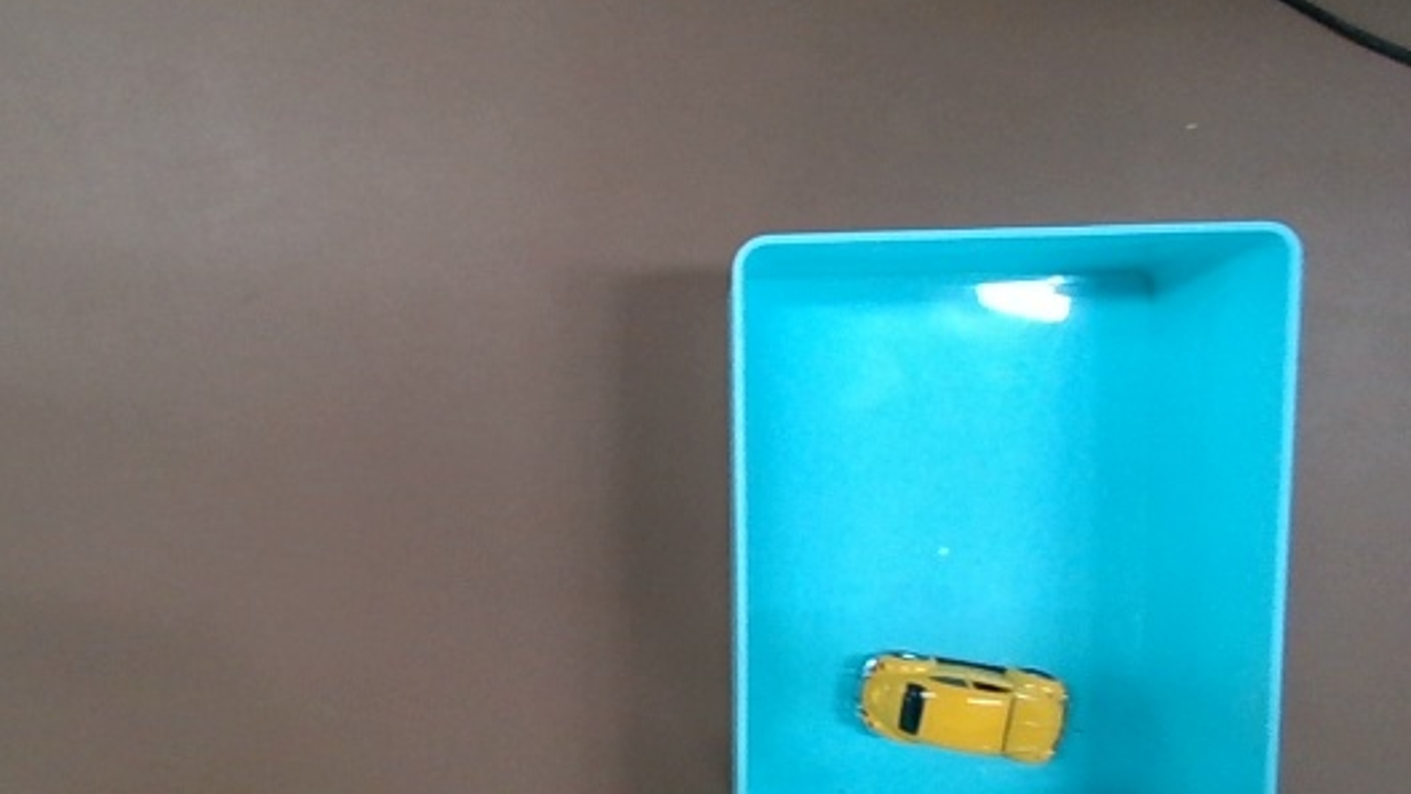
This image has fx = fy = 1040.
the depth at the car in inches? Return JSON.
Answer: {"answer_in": 20.6}
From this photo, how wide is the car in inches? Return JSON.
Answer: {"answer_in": 1.8}
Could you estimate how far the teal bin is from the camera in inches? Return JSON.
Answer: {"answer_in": 17.7}
